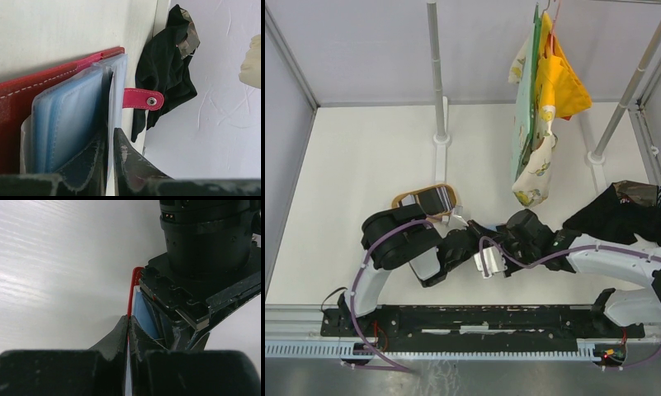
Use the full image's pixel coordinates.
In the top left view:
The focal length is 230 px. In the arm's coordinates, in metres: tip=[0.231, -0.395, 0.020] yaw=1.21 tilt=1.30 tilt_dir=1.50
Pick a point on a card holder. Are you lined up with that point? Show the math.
Card holder: at (5, 113)
Where the gripper would land if lowered straight down: (90, 123)
Gap right in the image ≈ -0.064 m
Gap up in the image ≈ 0.057 m
Image right, in the arm's axes = (cos(yaw), sin(yaw)) = (cos(1.21), sin(1.21)) = (0.353, 0.936)
Image up, in the arm's axes = (-sin(yaw), cos(yaw)) = (-0.936, 0.353)
Move = gap right · image right + gap up · image up = -0.064 · (0.353, 0.936) + 0.057 · (-0.936, 0.353) = (-0.076, -0.040) m
New position = tip + move = (0.231, -0.395) + (-0.076, -0.040) = (0.155, -0.435) m
Distance to move = √((-0.076)² + (-0.040)²) = 0.086 m
Lined up (within 0.02 m)? 0.086 ≥ 0.02, so no
